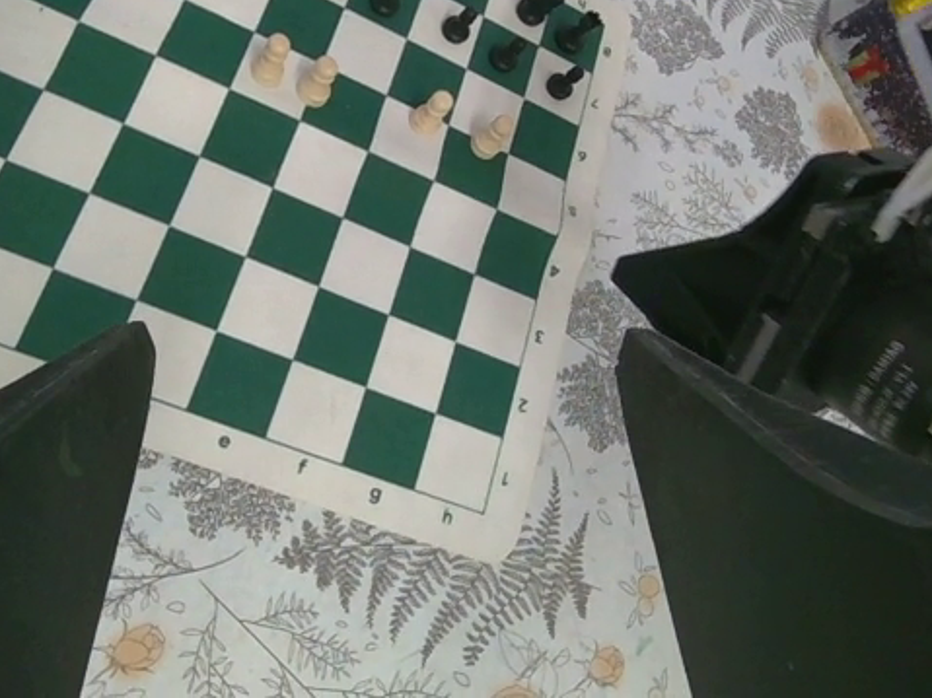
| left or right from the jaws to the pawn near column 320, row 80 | left |
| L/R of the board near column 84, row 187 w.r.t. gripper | left |
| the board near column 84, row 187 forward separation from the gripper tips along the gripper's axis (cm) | 17.3 |
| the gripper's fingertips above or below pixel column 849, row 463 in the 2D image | above |
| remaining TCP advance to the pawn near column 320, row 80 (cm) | 23.6 |
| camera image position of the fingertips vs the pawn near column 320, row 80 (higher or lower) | lower |
